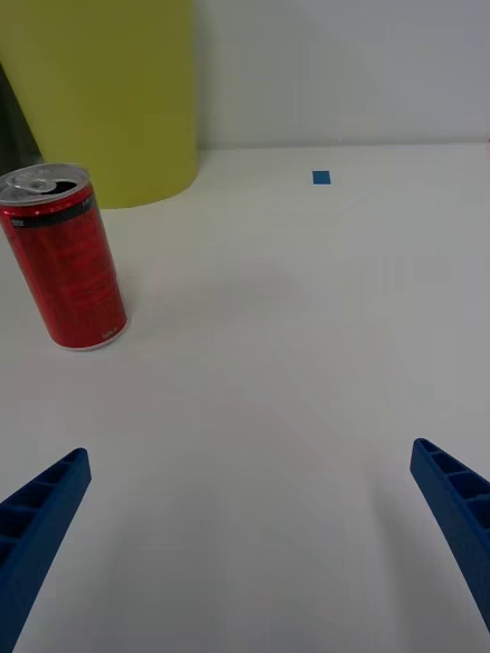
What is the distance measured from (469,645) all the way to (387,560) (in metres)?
0.037

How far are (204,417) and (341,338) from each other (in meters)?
0.105

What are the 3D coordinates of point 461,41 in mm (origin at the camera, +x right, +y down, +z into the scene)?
(243, -320, 490)

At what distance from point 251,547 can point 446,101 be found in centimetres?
55.9

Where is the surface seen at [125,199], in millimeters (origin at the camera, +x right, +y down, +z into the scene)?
(-119, -127, 442)

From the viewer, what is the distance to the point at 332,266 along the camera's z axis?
34.8 centimetres

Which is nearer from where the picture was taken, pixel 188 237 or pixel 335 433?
pixel 335 433

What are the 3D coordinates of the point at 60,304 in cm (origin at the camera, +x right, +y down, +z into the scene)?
(-10.7, -1.3, 25.6)

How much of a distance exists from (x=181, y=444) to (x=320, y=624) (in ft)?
0.335

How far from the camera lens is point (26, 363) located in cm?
27.7

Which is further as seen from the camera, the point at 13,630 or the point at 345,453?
the point at 345,453

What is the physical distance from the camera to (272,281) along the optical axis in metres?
0.336

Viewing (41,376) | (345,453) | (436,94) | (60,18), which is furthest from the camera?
(436,94)

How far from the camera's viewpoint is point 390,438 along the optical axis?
22.3cm

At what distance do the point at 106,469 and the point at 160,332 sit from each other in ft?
0.341

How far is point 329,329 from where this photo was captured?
0.291 metres

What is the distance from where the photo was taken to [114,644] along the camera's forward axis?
0.522 ft

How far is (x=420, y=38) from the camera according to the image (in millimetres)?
490

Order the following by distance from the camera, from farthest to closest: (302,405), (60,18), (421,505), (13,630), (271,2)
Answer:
1. (271,2)
2. (60,18)
3. (302,405)
4. (421,505)
5. (13,630)

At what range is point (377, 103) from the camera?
53.4 cm

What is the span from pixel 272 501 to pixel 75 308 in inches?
6.13

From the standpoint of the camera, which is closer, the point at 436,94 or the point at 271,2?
the point at 271,2

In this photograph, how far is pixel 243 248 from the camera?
376 millimetres
